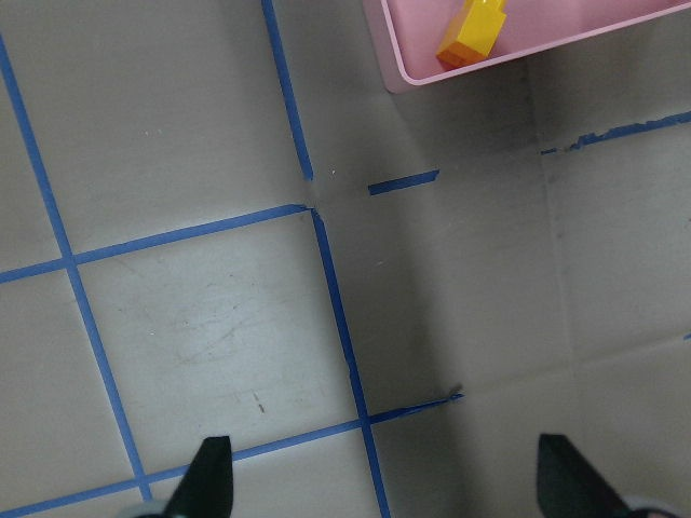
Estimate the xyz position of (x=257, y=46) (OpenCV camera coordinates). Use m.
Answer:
(-0.085, -0.200, 0.468)

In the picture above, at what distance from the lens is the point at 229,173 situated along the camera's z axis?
0.484 metres

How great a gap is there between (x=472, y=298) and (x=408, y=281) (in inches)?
2.85

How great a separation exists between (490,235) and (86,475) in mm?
489

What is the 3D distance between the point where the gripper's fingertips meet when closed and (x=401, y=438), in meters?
0.417

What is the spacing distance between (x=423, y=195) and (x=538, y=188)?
122 mm

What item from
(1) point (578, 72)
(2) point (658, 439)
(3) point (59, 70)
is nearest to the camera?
(3) point (59, 70)

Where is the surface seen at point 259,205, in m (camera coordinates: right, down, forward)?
(-0.087, -0.055, 0.492)

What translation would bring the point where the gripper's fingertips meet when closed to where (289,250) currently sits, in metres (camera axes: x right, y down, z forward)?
(-0.071, -0.068, 0.343)

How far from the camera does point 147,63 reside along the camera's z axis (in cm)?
45.9

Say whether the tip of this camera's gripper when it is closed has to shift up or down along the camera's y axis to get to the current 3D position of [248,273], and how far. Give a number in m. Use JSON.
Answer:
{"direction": "up", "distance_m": 0.045}

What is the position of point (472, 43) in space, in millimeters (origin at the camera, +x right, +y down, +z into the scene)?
(105, -185, 425)

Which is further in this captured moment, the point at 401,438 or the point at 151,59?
the point at 401,438

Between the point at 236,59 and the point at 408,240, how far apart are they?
240 millimetres

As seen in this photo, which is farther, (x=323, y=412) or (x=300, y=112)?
(x=323, y=412)

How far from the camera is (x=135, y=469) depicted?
20.60 inches

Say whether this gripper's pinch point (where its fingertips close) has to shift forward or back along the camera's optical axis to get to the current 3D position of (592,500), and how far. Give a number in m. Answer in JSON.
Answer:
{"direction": "back", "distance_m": 0.048}

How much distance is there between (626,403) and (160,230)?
1.793ft

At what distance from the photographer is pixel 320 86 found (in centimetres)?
48.0

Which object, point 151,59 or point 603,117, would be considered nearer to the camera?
point 151,59

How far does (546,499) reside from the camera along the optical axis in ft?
0.453

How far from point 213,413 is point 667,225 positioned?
528 mm

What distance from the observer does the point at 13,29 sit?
44.2 cm

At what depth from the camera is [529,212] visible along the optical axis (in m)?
0.525

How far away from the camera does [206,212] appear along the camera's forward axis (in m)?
0.488

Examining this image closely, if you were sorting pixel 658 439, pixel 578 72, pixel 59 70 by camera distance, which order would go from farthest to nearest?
pixel 658 439 > pixel 578 72 > pixel 59 70

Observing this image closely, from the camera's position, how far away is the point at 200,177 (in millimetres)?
482
